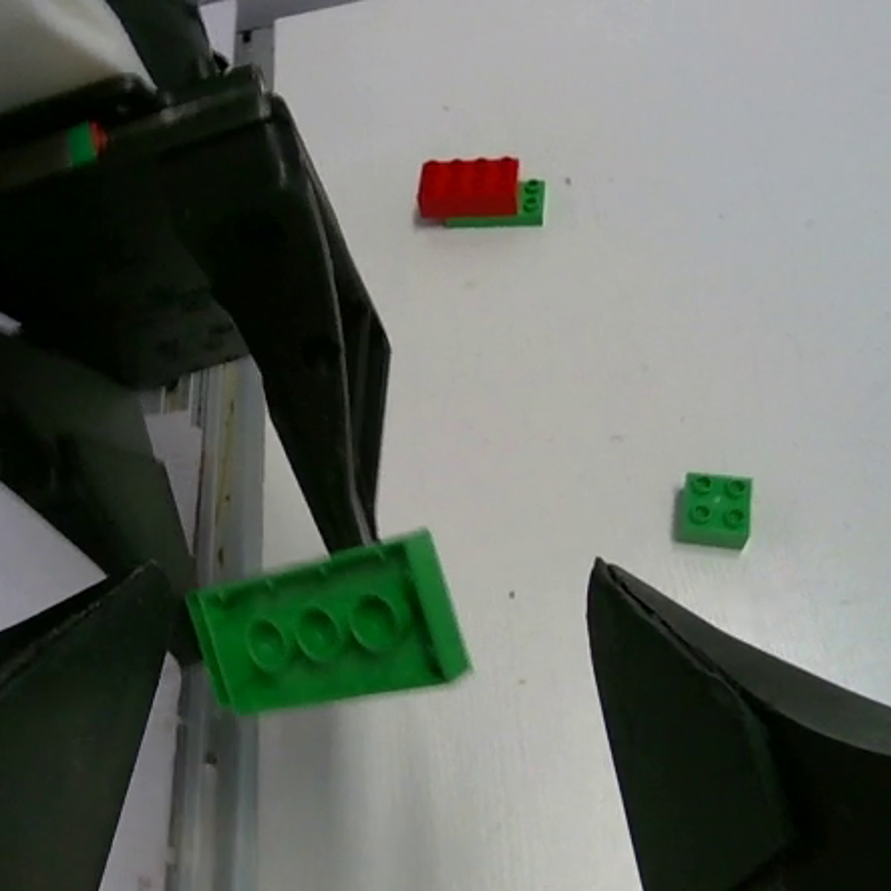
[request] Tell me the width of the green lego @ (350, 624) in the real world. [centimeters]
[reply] The green lego @ (350, 624): about 3.1 centimeters.
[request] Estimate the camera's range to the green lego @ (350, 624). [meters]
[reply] The camera is 0.171 meters from the green lego @ (350, 624).
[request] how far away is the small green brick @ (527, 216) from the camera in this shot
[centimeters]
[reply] Approximately 50.9 centimeters.
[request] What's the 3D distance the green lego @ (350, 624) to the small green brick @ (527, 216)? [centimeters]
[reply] That's roughly 40.7 centimeters.
